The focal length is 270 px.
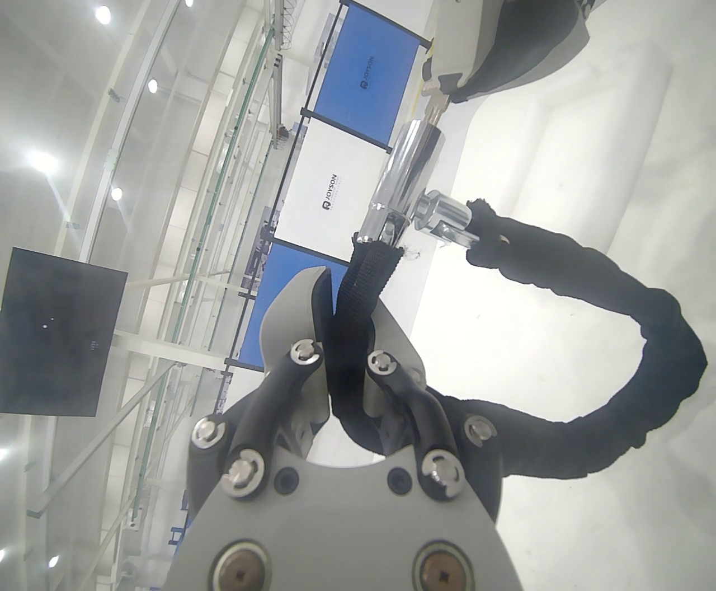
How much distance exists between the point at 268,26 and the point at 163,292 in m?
5.74

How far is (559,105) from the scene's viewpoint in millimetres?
350

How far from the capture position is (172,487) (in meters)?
4.82

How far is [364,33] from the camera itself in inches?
92.30

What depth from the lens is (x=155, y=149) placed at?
427.7 centimetres

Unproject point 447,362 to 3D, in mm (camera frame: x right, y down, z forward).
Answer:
(168, 112, 444)

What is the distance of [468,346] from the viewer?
16.22 inches

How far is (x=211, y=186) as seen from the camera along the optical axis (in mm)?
5560

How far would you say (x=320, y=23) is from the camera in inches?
202.26

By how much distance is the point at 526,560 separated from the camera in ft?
0.79

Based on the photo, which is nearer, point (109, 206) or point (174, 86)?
point (109, 206)

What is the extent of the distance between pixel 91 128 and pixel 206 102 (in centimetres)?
225.4

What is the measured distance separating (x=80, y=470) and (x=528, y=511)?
6.57m

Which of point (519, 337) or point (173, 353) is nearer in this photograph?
point (519, 337)

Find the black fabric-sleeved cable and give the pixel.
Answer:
(560, 255)

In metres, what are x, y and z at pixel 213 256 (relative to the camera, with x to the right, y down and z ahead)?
(-2.878, -0.862, 5.710)

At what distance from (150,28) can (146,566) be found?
928.0 cm

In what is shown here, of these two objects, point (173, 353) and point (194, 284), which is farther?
point (194, 284)

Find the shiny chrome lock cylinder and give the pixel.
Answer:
(406, 172)
